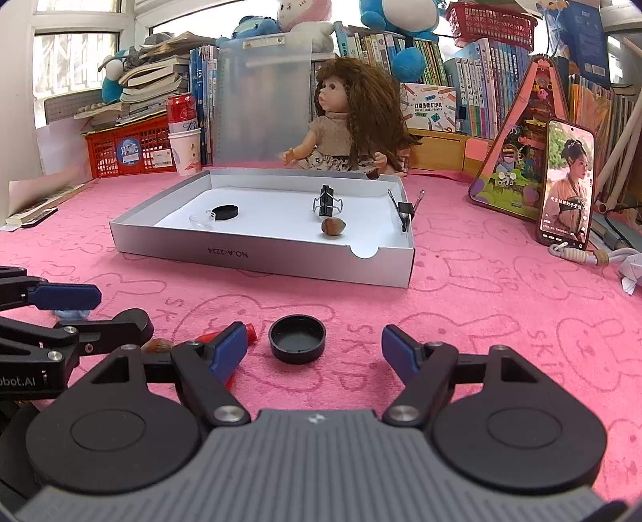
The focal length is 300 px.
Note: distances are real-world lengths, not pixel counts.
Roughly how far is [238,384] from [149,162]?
720mm

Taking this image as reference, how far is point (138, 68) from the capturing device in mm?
535

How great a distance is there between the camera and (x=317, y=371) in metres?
0.160

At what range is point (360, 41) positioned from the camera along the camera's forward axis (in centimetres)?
53.8

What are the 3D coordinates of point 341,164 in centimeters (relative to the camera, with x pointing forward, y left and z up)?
(52.1, -4.4, 16.3)

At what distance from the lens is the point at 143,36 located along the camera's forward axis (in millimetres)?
717

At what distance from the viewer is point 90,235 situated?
0.327 metres

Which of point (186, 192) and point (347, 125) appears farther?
point (347, 125)

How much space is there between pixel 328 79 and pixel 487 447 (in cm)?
54.2

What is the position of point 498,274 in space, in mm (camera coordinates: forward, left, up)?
(243, -170, -18)

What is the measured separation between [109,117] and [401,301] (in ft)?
2.808

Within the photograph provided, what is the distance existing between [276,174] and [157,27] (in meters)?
0.892

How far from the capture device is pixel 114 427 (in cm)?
4.3

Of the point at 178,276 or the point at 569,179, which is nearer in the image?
the point at 178,276

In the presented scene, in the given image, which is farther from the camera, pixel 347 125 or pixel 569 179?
pixel 347 125

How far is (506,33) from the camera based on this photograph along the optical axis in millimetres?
420

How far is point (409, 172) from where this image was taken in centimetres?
57.0
